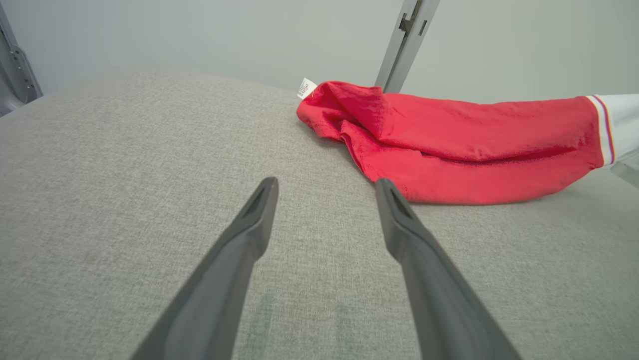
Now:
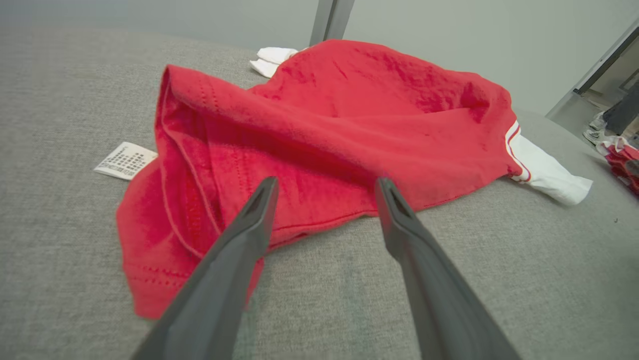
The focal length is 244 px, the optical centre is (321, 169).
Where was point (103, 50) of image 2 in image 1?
[237, 101]
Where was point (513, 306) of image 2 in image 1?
[555, 320]
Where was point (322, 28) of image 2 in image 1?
[383, 83]
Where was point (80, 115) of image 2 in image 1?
[235, 145]
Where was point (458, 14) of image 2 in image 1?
[511, 72]
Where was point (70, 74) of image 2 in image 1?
[222, 117]
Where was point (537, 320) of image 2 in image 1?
[577, 336]
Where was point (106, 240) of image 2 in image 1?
hidden
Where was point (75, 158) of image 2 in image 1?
[238, 172]
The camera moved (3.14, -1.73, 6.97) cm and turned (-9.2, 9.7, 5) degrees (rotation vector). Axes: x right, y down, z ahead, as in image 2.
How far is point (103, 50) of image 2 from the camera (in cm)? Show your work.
Same point in image 1: (237, 101)
Lens distortion: too large to triangulate
Depth by eye ≈ 22.3 cm
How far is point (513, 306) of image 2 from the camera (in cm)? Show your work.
Same point in image 1: (555, 320)
Lens distortion: too large to triangulate
Depth by eye ≈ 15.1 cm
